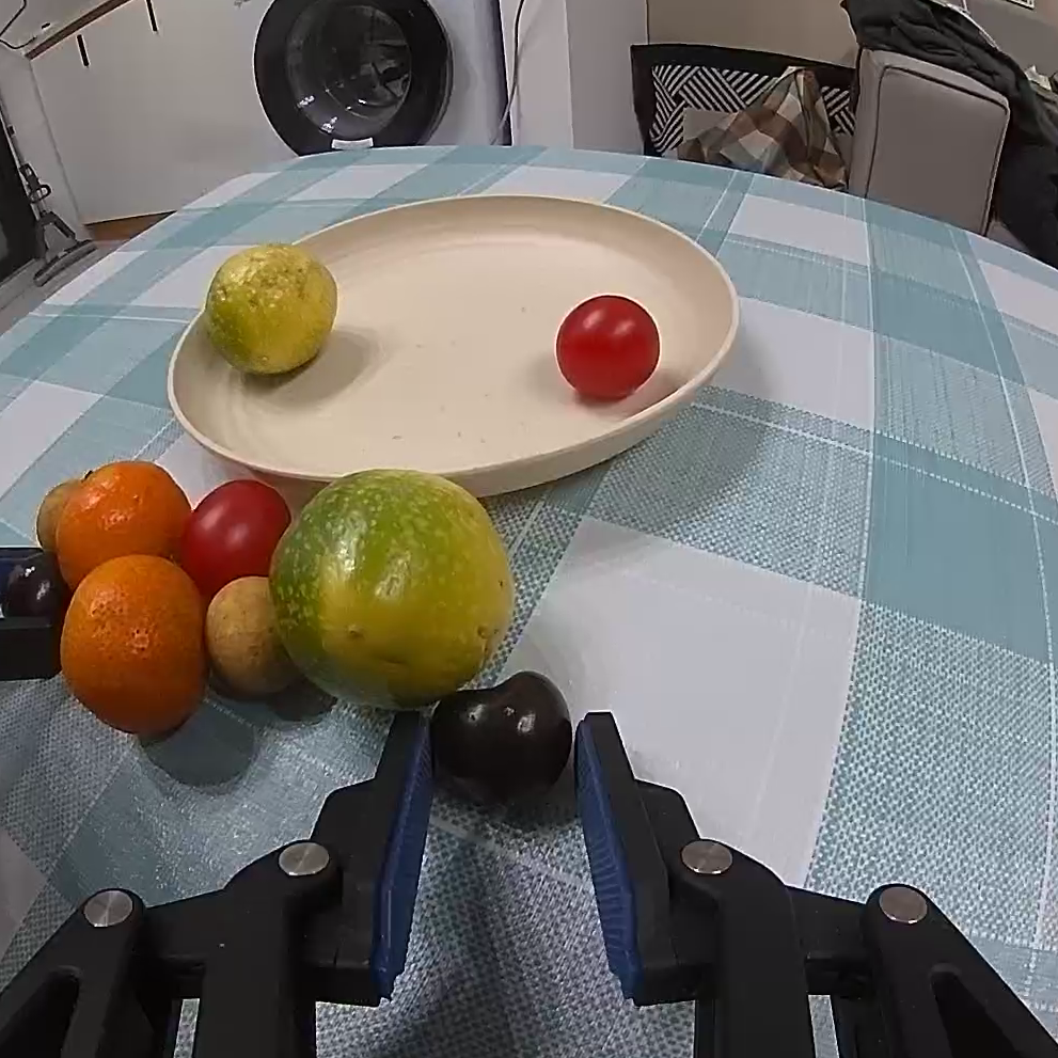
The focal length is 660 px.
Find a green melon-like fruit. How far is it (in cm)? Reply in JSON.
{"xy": [393, 586], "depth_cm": 10.6}
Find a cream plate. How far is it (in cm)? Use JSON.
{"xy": [433, 369], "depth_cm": 21.7}
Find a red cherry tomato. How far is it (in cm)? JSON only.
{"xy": [606, 341], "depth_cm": 17.9}
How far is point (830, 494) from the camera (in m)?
0.172
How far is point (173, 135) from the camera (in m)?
1.355
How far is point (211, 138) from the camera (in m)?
1.330
